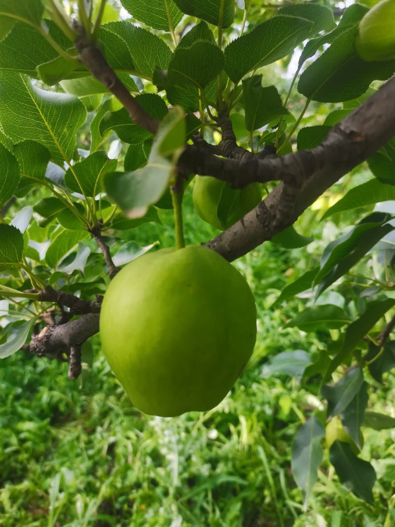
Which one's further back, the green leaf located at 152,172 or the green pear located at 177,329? the green pear
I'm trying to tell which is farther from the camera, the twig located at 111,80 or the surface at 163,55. the surface at 163,55
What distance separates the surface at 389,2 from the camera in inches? 13.1 in
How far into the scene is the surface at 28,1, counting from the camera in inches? 10.7 in
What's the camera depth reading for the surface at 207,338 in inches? 10.8 in
